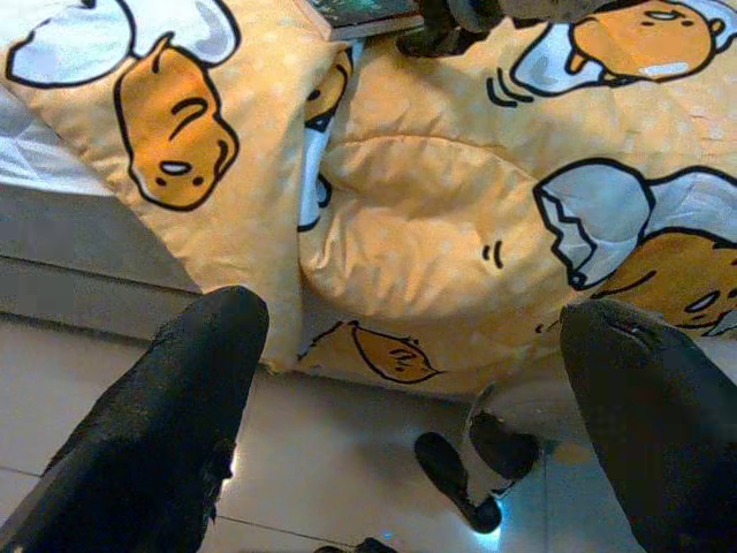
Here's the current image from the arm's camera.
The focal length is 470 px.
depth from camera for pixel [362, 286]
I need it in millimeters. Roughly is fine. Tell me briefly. 420 mm, roughly.
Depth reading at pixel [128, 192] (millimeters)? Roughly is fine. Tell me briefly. I'd estimate 430 mm.
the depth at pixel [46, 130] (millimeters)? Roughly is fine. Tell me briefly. It's roughly 448 mm from the lens.
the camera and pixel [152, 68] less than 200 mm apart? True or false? false
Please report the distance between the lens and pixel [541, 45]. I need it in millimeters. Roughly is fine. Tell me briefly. Roughly 425 mm.
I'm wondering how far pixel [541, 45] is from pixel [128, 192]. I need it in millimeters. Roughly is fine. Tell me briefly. About 405 mm apart.
